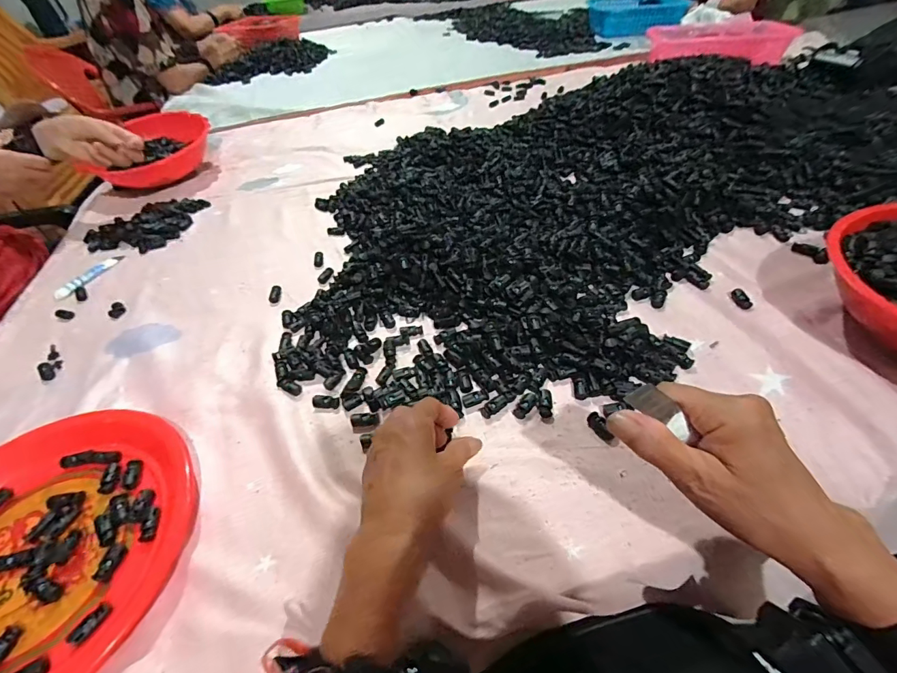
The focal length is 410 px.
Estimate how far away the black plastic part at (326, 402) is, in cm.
43.8
